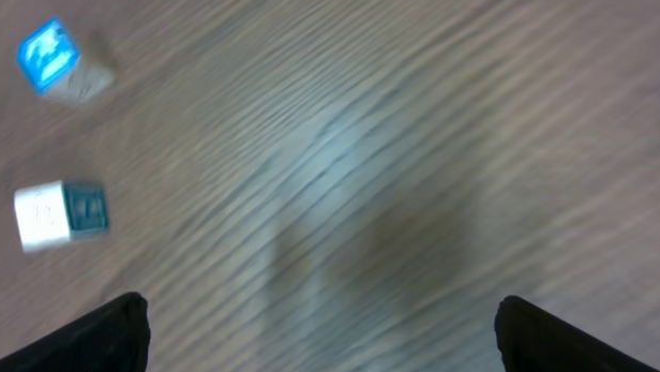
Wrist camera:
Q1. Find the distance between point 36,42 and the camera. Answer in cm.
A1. ~19 cm

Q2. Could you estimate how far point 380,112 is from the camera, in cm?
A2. ~20 cm

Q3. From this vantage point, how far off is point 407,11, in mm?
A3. ~202 mm

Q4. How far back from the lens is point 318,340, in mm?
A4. ~205 mm

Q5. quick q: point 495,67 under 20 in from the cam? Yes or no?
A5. Yes

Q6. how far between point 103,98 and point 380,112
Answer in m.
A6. ~0.18 m

